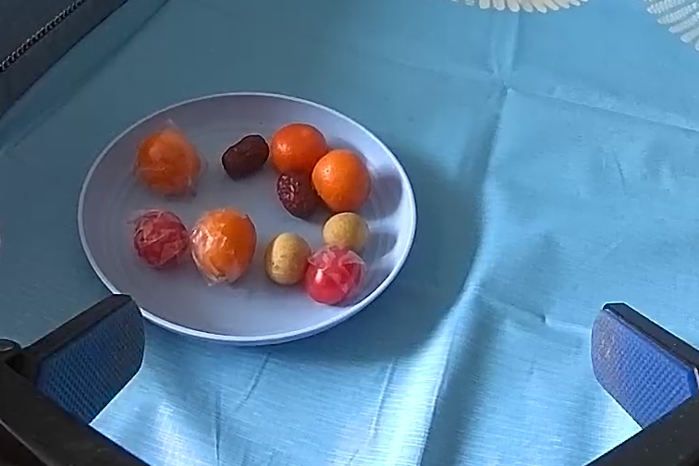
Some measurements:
- To get the blue patterned cloth at (664, 146) over to the pale blue plate at (253, 309), would it have to go right or left in the image?
- left
- Hey, quick question: would the pale blue plate at (253, 309) be narrow enough for the gripper if the fingers open to 0.085 m? Write 1 for yes and 0 for no.
- 0
- If the robot picked up the blue patterned cloth at (664, 146), which way would it have to carry it in the image to reach the pale blue plate at (253, 309), down or up?
- down
